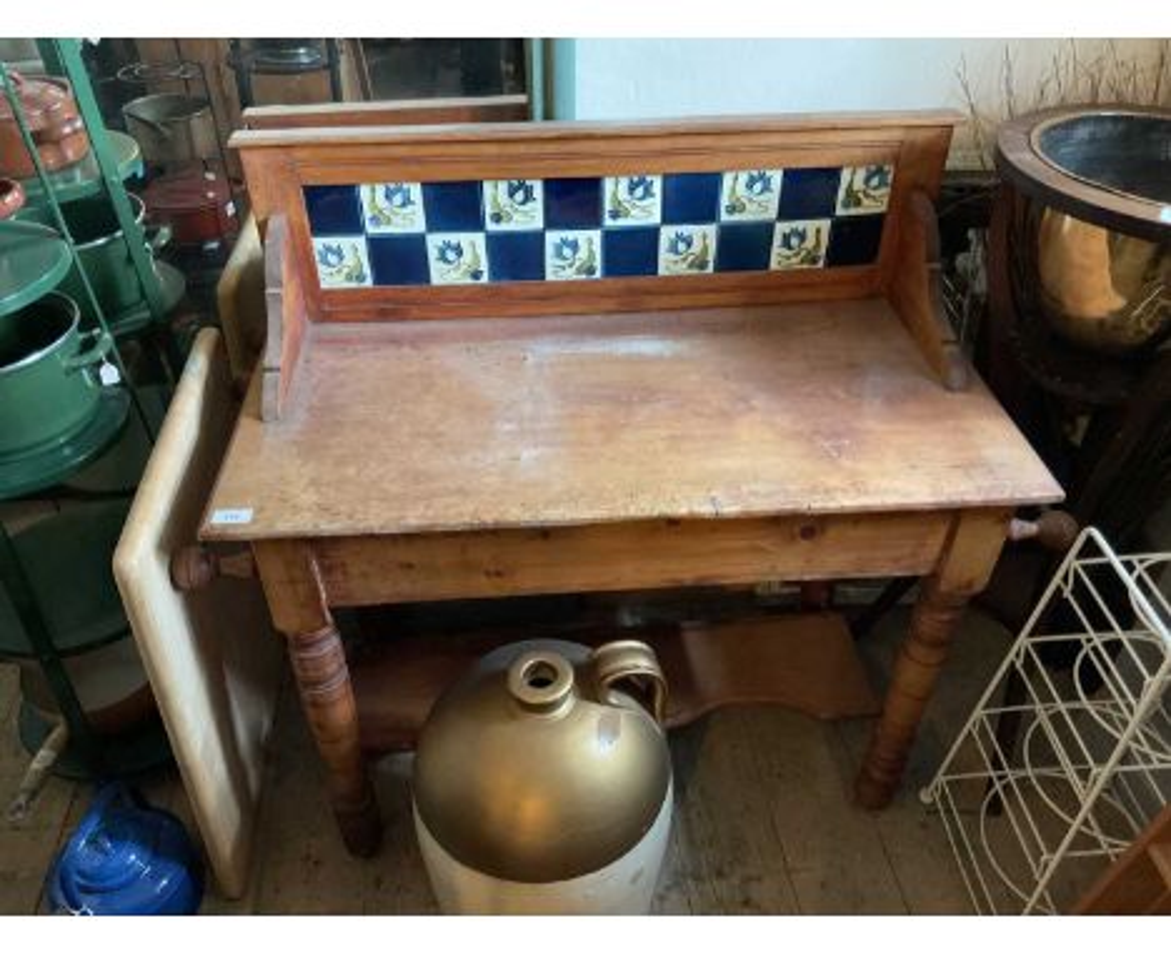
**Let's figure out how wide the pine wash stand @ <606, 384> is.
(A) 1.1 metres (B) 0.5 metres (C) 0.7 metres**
(A)

